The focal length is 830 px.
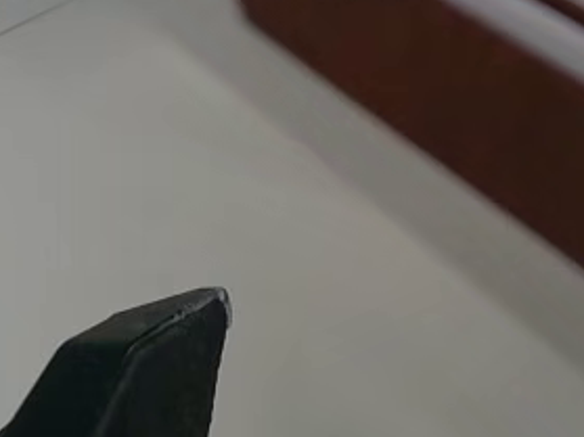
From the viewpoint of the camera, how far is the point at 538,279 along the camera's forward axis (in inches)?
7.15

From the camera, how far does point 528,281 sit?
0.18 metres

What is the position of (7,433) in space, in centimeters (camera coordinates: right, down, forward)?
(-2.2, 1.7, 6.8)

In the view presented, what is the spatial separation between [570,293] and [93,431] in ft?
0.44

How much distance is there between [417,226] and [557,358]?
0.158 feet

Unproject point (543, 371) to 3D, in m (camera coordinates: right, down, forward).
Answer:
(0.052, 0.032, 0.166)

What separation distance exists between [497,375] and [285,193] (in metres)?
0.07

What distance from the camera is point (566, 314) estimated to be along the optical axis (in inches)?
6.84

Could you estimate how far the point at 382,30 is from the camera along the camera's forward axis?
0.645ft

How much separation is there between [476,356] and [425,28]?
0.238 feet

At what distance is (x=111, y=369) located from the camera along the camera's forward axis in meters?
0.07

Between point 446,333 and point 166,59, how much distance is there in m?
0.13

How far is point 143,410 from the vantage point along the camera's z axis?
0.247ft

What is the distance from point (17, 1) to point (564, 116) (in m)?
0.20

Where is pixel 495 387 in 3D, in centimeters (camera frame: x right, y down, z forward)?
(4.2, 3.5, 16.6)

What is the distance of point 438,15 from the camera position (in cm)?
17.4

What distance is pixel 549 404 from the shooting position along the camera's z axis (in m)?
0.16

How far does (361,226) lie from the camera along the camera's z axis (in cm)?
20.0
